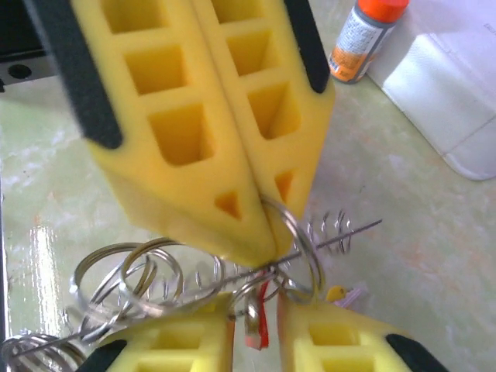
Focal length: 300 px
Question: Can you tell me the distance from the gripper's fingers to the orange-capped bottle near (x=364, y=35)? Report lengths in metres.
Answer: 0.349

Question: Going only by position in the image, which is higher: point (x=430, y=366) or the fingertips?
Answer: The fingertips

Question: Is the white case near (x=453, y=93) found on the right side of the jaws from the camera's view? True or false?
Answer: True

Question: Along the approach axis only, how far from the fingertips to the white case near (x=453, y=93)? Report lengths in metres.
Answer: 0.271

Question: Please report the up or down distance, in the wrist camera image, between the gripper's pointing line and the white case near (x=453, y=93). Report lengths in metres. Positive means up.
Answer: +0.028

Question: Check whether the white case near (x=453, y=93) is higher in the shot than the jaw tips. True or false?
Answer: True

